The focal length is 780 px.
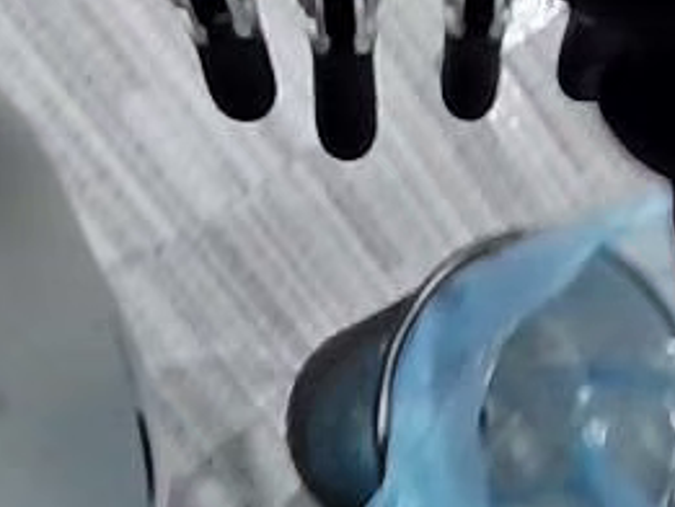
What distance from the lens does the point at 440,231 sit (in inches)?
27.15

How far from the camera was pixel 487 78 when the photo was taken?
172 mm

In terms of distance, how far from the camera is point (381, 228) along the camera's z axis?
0.672m

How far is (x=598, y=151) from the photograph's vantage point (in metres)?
0.758

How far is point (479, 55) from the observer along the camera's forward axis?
0.538 feet

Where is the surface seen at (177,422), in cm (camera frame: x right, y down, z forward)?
(-11.6, 12.5, 59.0)

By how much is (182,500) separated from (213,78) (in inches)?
18.96

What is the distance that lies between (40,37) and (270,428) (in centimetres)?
33.5

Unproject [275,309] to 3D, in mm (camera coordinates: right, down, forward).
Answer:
(-47, 44, 630)

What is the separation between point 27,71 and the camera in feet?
1.973

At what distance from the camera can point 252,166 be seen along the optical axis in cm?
64.5

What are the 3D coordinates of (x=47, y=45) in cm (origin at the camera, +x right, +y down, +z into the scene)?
(-20.9, -15.2, 61.0)

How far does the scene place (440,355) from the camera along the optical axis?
1.261ft

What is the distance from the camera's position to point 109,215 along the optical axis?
601 millimetres

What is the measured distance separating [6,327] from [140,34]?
49.1cm
